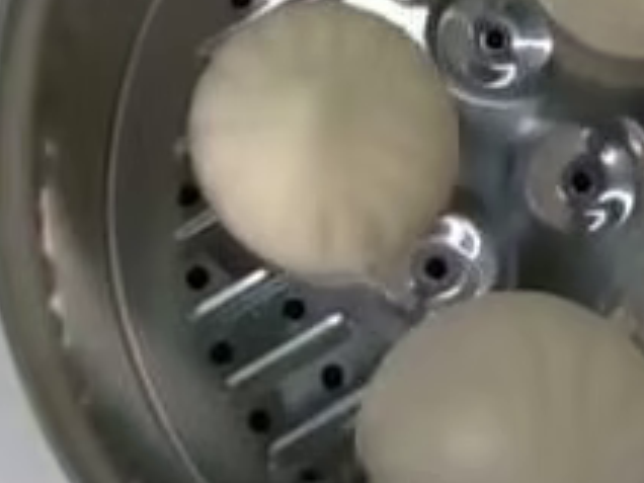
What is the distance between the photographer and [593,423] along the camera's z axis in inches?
8.87

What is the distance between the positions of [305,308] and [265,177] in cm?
4.8

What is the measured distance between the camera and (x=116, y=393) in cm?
26.7

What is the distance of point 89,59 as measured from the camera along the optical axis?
0.281 meters

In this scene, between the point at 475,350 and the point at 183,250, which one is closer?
the point at 475,350

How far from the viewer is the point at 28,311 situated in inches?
9.36

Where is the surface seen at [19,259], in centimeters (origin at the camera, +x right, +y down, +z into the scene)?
(-6.8, 0.4, 24.1)

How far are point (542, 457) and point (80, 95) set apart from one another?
0.155 meters

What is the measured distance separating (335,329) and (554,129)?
0.091 m

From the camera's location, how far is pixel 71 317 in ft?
0.837

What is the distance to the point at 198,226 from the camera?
0.309 meters

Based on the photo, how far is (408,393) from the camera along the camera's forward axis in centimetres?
23.5

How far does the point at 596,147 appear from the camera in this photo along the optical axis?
298 millimetres

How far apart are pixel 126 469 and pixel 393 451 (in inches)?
2.49

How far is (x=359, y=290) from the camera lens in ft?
0.985

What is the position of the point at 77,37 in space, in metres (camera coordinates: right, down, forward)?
(-0.063, -0.053, 0.274)

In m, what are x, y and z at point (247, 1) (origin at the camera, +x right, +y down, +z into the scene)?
(-0.022, -0.075, 0.320)

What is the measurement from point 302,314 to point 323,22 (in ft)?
0.281

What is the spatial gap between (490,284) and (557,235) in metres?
0.025

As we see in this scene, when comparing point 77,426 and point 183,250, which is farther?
point 183,250
